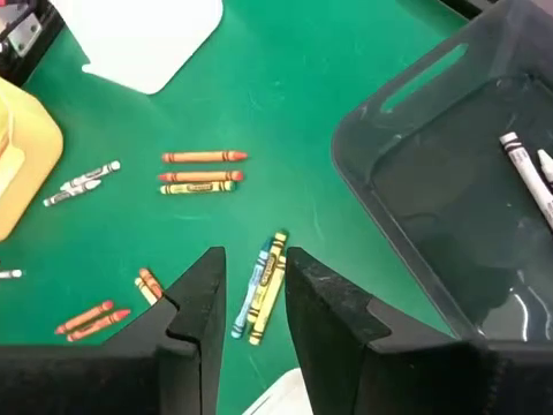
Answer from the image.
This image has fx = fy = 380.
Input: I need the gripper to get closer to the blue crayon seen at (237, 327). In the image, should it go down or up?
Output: Down.
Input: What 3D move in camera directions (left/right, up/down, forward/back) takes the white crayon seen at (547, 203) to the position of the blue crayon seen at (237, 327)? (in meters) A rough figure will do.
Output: 0.18 metres left, 0.10 metres down, 0.09 metres forward.
